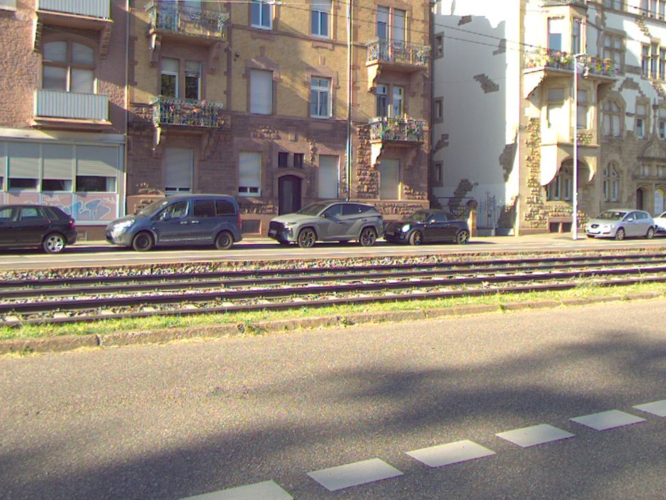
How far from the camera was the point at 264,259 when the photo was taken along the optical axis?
1604 cm

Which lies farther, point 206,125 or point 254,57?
point 254,57

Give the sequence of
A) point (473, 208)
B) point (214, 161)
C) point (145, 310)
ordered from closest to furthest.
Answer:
point (145, 310) < point (214, 161) < point (473, 208)

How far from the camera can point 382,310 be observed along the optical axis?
8122 mm

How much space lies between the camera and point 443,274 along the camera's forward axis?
13680 mm

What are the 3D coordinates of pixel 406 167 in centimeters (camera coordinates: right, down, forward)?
(346, -378, 3243)

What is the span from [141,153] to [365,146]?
10.4m

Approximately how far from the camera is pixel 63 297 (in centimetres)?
980

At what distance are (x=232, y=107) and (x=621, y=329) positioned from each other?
72.6 ft

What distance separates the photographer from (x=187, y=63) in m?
26.6

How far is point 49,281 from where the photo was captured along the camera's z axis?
12.6 m

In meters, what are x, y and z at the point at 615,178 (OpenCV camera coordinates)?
(16.85, -4.13, 41.41)

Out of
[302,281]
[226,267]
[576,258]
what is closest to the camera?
[302,281]

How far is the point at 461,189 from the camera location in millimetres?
39535

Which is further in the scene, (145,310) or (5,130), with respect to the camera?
(5,130)

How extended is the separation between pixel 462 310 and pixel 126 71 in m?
20.3

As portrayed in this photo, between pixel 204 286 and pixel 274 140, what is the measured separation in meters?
17.7

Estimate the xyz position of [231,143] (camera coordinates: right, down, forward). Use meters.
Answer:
(-4.22, -4.25, 27.78)

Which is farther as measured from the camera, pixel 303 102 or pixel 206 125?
pixel 303 102

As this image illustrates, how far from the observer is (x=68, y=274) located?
1276 cm

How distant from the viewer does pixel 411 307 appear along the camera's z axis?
8372 millimetres

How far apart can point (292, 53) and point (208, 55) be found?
13.6 ft

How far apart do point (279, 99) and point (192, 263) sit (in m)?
15.3
